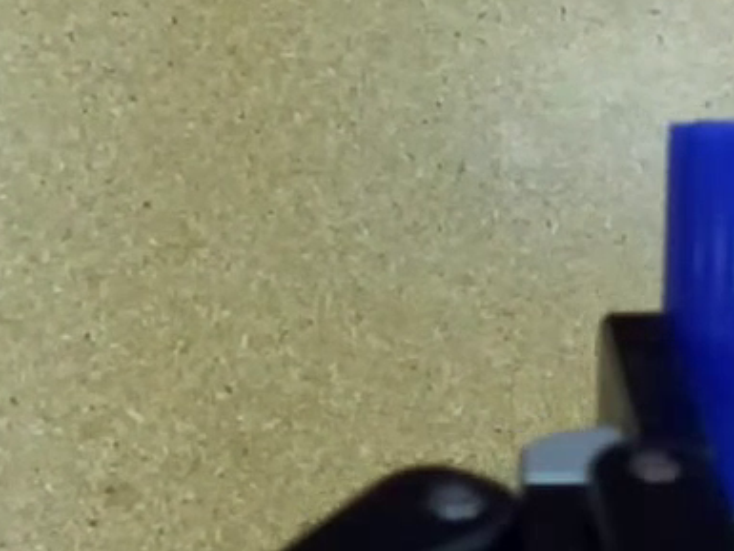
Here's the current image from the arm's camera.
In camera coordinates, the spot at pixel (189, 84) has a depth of 40.4 cm.
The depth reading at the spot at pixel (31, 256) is 37.4 cm.
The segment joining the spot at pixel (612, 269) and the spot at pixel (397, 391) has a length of 8.0 cm.
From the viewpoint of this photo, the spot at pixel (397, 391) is 38.5 cm away.
